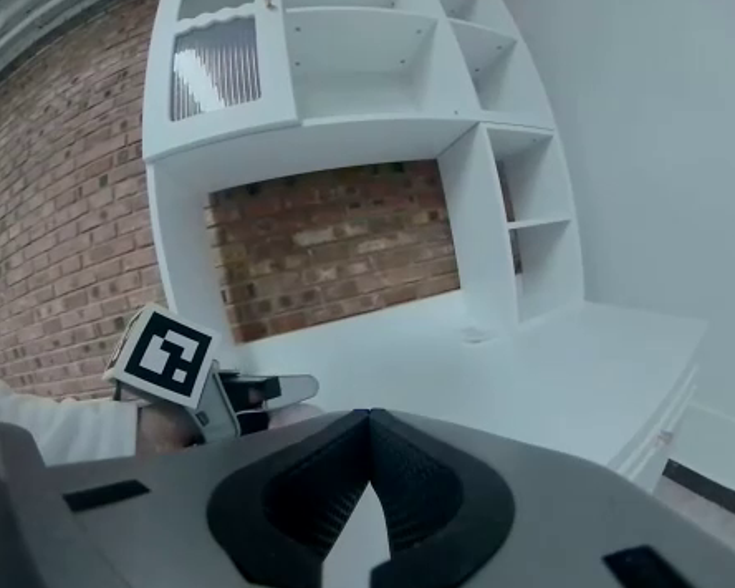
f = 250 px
Q1. Distance of the surface at (548, 457) from the lens? Answer in a sentence.
A1. The surface at (548, 457) sits about 5.8 cm away.

Q2. At what distance from the camera does the surface at (384, 303) appear? Answer in a sentence.
A2. It's roughly 78.8 cm from the lens.

Q3. At what distance from the camera does the surface at (555, 400) appear? Tell me briefly.
A3. Approximately 28.8 cm.

Q4. What's the distance to the surface at (321, 446) from the camera position? Answer in a sentence.
A4. I'd say 7.7 cm.

Q5. Estimate how far from the lens the surface at (406, 125) is. Answer in a sentence.
A5. It's about 46.4 cm away.

Q6. If you measured straight from the surface at (555, 400) to the surface at (368, 510) with a ruler, what would you get? Answer in a sentence.
A6. That's roughly 28.4 cm.

Q7. How far does the surface at (548, 457) sit from the surface at (321, 446)? Answer in a sentence.
A7. It's about 7.2 cm.

